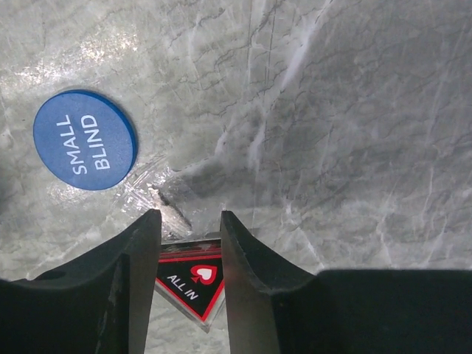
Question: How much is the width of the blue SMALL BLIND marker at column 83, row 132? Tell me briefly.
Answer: Maybe 4.8 centimetres.

